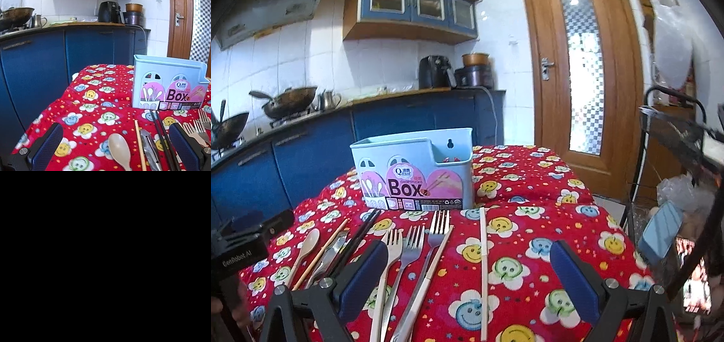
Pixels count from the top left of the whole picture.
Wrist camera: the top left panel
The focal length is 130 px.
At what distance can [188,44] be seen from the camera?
1.237 meters

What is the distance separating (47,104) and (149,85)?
0.644m

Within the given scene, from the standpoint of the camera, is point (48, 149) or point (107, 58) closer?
point (48, 149)

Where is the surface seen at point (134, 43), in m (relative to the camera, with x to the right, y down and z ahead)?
(0.318, -0.471, 1.310)

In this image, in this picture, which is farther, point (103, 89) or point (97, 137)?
point (103, 89)

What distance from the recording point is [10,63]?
1.532 ft

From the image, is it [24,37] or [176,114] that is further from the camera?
[24,37]

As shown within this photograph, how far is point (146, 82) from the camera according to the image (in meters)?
0.245

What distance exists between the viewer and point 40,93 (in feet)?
2.114

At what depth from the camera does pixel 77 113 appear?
0.256m

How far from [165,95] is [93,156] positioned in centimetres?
18.7

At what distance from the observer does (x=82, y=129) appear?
0.703ft

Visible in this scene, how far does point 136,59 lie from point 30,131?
248mm

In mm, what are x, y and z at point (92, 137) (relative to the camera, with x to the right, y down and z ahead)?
(-23, 85, 196)

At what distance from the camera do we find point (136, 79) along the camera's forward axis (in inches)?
9.96

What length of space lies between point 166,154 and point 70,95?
10.54 inches

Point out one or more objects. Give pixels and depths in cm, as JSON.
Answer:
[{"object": "red smiley-patterned worktop", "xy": [83, 111], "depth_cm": 26.2}, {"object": "beige spoon", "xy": [120, 149], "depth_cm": 16.5}, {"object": "wooden chopstick", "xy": [141, 153], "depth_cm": 15.7}, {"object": "metal utensil", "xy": [150, 149], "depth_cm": 16.3}, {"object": "blue chopstick box", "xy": [168, 86], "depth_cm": 23.6}]

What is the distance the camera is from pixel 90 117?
0.802 feet
